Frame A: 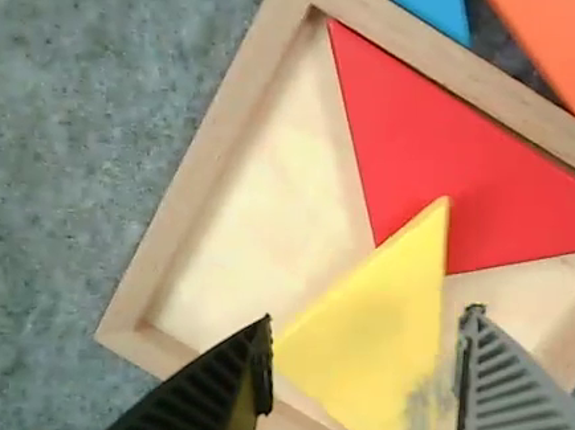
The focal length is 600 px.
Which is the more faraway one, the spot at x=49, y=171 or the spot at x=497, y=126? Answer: The spot at x=49, y=171.
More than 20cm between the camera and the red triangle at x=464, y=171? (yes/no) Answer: No.
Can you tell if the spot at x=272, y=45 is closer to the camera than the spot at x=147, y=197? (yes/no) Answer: Yes.
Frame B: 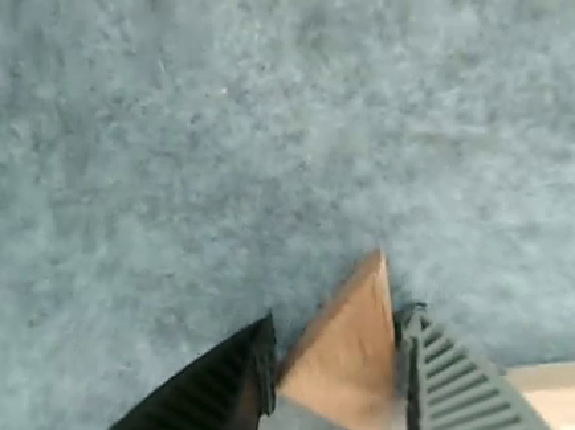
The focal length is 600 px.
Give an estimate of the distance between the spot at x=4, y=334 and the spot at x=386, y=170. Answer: 7.9cm.
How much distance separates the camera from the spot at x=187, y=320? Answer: 11.3cm.
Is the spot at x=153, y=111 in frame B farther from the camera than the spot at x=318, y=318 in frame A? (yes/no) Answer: No.
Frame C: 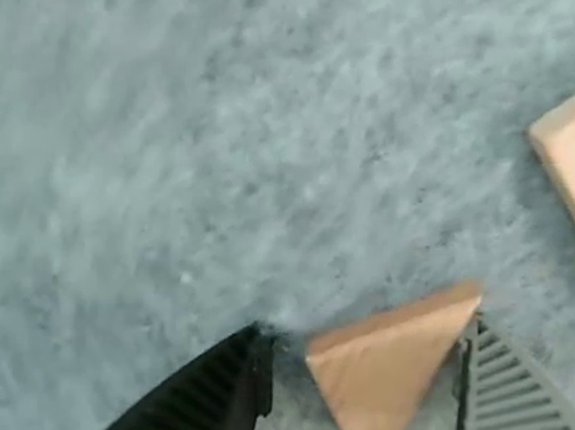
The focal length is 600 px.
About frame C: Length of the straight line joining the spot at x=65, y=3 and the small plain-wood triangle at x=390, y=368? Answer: 8.0cm.
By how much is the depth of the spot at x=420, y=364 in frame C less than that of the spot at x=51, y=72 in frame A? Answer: 6.0cm.
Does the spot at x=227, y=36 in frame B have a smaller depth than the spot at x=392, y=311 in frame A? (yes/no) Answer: Yes.
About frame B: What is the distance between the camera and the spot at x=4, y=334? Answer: 11.6cm.
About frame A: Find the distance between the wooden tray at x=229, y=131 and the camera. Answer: 15.6cm.
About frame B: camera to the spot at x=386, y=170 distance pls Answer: 10.1cm.
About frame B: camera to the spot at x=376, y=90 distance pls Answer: 9.6cm.
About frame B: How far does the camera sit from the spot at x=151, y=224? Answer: 10.6cm.
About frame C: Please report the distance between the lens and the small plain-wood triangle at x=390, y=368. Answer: 10.8cm.
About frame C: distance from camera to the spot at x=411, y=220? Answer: 10.0cm.
